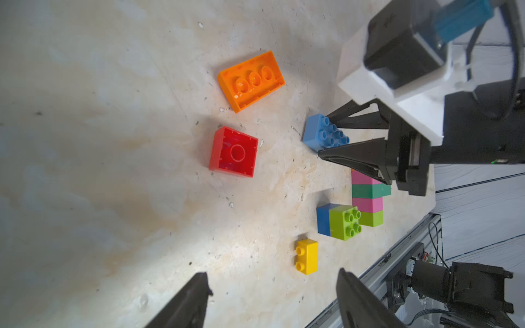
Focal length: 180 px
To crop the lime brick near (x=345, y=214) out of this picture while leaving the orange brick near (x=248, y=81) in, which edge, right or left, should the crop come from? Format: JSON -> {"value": "right"}
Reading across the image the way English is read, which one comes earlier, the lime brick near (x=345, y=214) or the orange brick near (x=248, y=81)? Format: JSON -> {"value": "the orange brick"}
